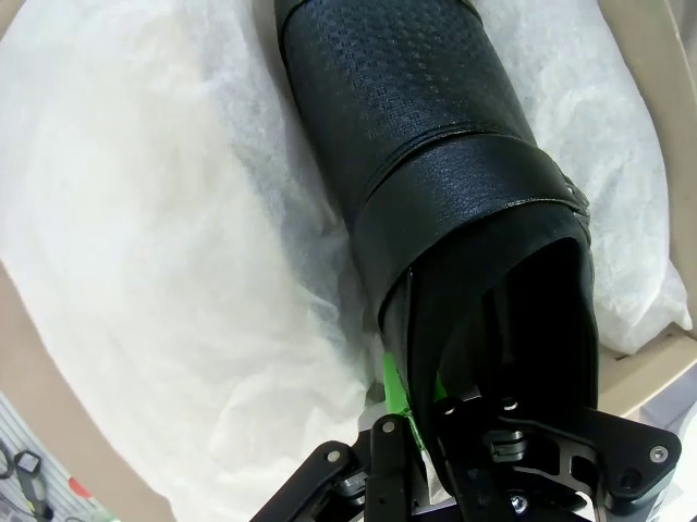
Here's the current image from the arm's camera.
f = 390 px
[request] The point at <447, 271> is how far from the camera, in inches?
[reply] Close to 3.6 in.
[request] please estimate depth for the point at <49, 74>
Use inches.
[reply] 5.8 in, roughly.
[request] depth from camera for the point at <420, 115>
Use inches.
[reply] The depth is 3.9 in.
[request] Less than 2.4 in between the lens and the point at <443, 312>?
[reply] Nope
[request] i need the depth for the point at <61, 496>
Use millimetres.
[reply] About 325 mm.
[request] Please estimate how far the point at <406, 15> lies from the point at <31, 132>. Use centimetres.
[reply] Somewhere around 22.0 cm.
